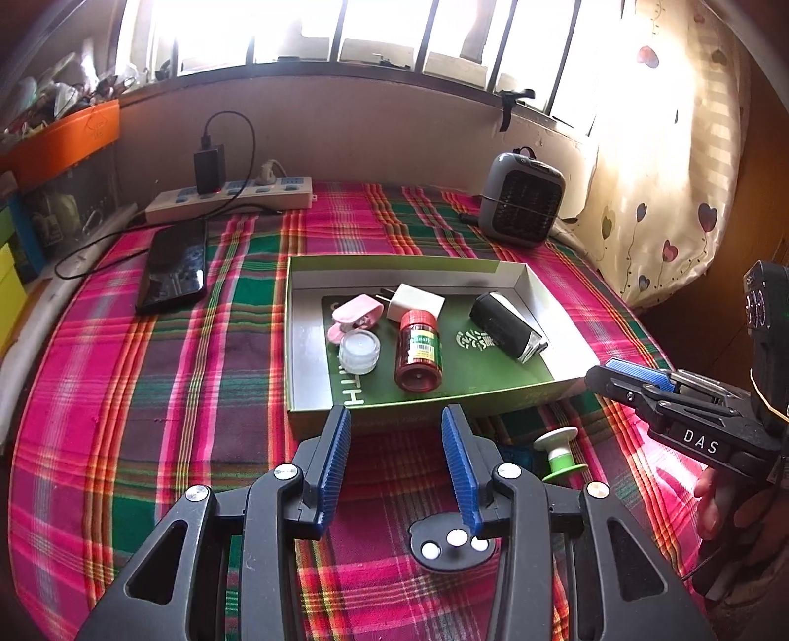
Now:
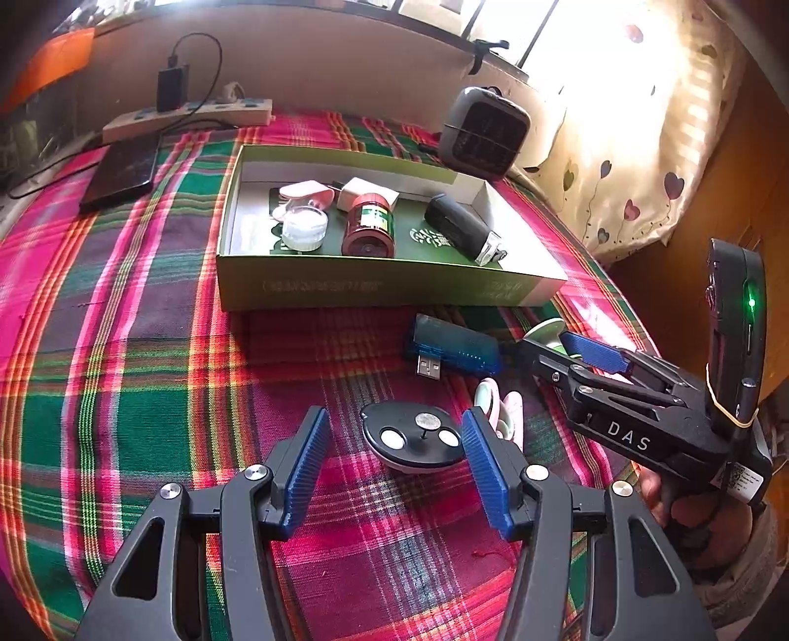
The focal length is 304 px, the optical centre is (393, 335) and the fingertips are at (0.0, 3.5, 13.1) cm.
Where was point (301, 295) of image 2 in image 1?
[362, 428]
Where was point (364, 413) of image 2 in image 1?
[411, 529]
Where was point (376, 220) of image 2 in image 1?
[423, 350]
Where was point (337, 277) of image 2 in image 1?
[392, 416]
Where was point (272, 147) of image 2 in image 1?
[318, 251]
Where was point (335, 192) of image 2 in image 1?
[384, 304]
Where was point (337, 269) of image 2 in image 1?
[391, 411]
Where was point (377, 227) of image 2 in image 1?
[425, 358]
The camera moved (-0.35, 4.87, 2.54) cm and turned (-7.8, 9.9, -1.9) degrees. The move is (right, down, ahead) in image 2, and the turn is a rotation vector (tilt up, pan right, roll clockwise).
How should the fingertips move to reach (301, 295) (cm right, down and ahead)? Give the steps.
Same point in image 1: (362, 428)
Lens distortion: small
With the camera's turn undone = (362, 428) rotated by (7.8, -9.9, 1.9) degrees = (307, 385)
Disparity in y = 385 − 295 = 90 px
Pixels from centre = 385 − 335 = 50 px
Depth = (focal length × move down − pixels from centre × move ahead) ÷ disparity = (304 × 4.87 − 50 × 2.54) ÷ 90 = (1480.48 − 127) ÷ 90 = 1353.48 ÷ 90 = 15.0 cm
Right of the camera ≈ -4.8 cm
Down from the camera ≈ -2.0 cm
Offset = (right, down, depth) − fingertips = (-4.8, -2.0, 15.0) − (0.0, 3.5, 13.1) = (-4.8, -5.5, 1.9) cm
Between the fingers? no
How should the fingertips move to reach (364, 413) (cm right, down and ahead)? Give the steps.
Same point in image 1: (411, 529)
Lens distortion: too large to triangulate
Estimated depth ≈ 12.1 cm
Right of the camera = (x − centre x) × depth ÷ focal length = (364 − 393) × 12.1 ÷ 304 = -1.2 cm
Down from the camera = (y − centre y) × depth ÷ focal length = (413 − 335) × 12.1 ÷ 304 = 3.1 cm
Offset = (right, down, depth) − fingertips = (-1.2, 3.1, 12.1) − (0.0, 3.5, 13.1) = (-1.2, -0.4, -1.0) cm
Between the fingers? yes
